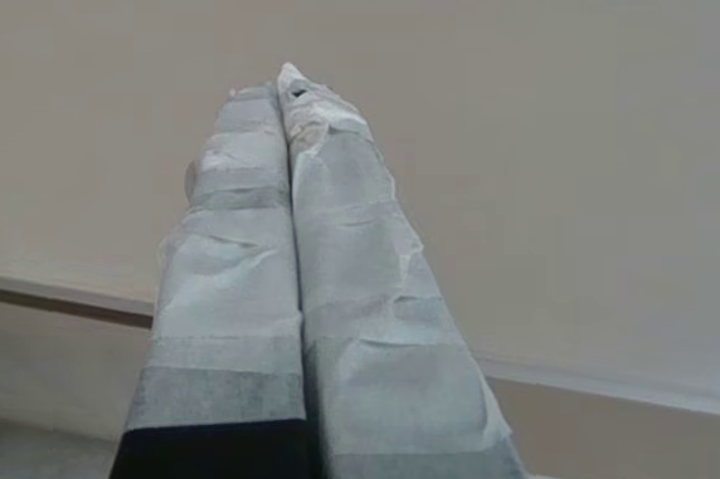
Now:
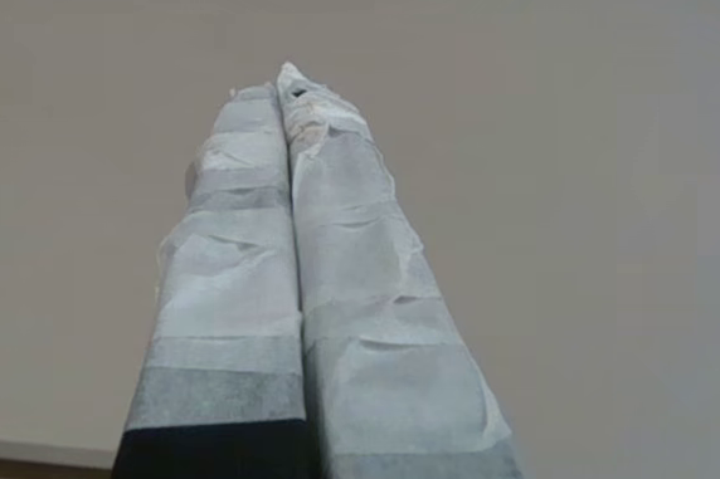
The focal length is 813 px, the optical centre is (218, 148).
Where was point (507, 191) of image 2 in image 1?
[634, 33]
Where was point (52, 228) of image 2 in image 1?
[95, 41]
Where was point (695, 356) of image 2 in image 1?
out of view
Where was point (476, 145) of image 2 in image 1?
out of view
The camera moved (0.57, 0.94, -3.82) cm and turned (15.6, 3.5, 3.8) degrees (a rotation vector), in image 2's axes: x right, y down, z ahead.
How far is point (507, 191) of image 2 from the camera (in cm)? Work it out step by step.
In image 1: (634, 33)
Lens distortion: small
Without the rotation = (634, 33) rotated by (-15.6, -3.5, -3.8) degrees = (570, 231)
Shift in x = 570 - 507 = 63 px
Pixels from centre = 570 - 218 = 352 px
Depth = (focal length * move right - pixels from centre * move ahead) / shift = (813 * 0.57 - 352 * (-3.82)) / 63 = (463.41 - (-1344.64)) / 63 = 1808.05 / 63 = 28.7 cm
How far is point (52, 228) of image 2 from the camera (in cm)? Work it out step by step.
In image 1: (95, 41)
Lens distortion: small
Without the rotation = (95, 41) rotated by (-15.6, -3.5, -3.8) degrees = (43, 274)
Shift in y = 274 - 228 = 46 px
Pixels from centre = 274 - 148 = 126 px
Depth = (focal length * move down - pixels from centre * move ahead) / shift = (813 * 0.94 - 126 * (-3.82)) / 46 = (764.22 - (-481.32)) / 46 = 1245.54 / 46 = 27.1 cm
